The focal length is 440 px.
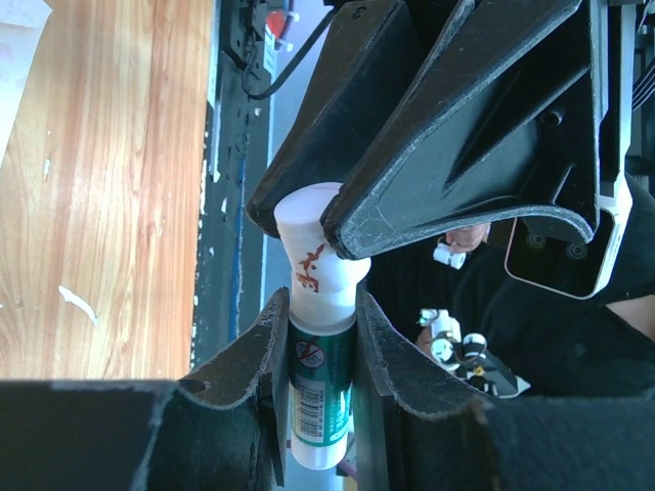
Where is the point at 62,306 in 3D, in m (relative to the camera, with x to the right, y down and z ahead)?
(-0.131, 0.030, 0.217)

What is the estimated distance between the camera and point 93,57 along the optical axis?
23.3cm

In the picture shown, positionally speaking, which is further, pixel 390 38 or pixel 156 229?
pixel 156 229

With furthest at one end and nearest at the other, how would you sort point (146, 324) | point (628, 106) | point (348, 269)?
point (146, 324)
point (628, 106)
point (348, 269)

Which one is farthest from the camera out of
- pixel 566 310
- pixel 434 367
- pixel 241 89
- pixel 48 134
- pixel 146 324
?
pixel 566 310

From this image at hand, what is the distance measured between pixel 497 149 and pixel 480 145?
1.2 cm

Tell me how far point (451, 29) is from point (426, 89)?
2.1 centimetres

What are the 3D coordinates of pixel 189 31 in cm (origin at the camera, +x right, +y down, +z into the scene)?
(-10.0, -15.5, 32.0)

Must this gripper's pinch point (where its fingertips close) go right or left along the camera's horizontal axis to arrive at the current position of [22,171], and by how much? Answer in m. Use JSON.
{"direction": "left", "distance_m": 0.134}

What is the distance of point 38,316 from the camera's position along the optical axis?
0.204 m

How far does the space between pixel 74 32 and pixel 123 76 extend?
0.123ft

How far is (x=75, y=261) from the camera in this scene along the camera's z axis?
8.83 inches

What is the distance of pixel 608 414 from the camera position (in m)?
0.033

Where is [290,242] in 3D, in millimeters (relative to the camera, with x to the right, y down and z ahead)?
(-9, -1, 104)

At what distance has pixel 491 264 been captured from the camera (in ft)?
2.706

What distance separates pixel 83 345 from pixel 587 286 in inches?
9.84

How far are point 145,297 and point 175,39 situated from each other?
0.177 meters

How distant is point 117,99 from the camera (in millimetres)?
250

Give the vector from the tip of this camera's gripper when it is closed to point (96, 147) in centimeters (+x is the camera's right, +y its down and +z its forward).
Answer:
(-12.3, -7.1, 8.7)

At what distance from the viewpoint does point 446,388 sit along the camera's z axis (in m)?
0.075

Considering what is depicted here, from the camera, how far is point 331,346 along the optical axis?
0.119 m

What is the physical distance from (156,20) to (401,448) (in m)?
0.306

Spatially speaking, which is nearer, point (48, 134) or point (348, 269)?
point (348, 269)

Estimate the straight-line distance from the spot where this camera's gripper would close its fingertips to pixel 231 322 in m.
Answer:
0.262

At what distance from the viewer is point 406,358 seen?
91 mm

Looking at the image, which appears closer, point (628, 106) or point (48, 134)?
point (628, 106)

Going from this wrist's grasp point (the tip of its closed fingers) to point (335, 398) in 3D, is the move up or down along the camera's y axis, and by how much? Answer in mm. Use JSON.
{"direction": "down", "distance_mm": 26}
